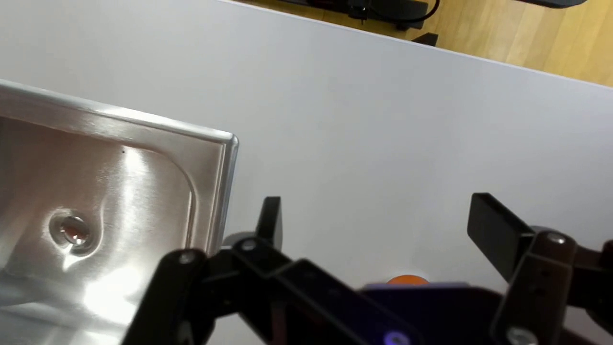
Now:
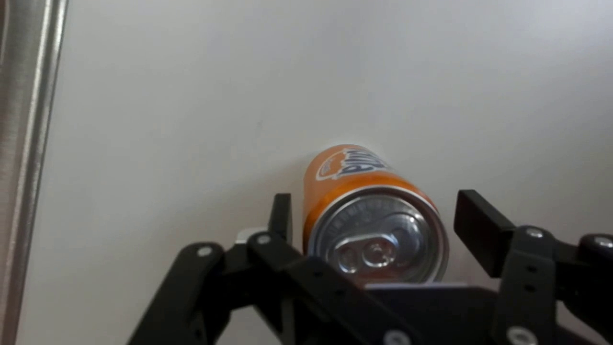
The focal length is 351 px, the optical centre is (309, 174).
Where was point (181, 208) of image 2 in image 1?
hidden
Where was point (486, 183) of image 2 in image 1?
hidden
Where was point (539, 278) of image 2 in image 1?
on the gripper
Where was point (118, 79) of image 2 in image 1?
hidden
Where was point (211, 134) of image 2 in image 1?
hidden
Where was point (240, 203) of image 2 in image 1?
hidden
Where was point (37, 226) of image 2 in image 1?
hidden
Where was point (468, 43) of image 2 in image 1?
hidden
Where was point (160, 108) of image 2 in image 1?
hidden
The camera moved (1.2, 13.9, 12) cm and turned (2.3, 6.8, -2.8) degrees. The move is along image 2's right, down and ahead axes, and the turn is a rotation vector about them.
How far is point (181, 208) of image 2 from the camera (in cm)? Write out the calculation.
Match in image 1: hidden, so can't triangulate
Depth by eye ≈ 23.9 cm
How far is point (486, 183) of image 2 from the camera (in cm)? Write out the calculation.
Match in image 1: hidden, so can't triangulate
Depth by eye ≈ 24.3 cm
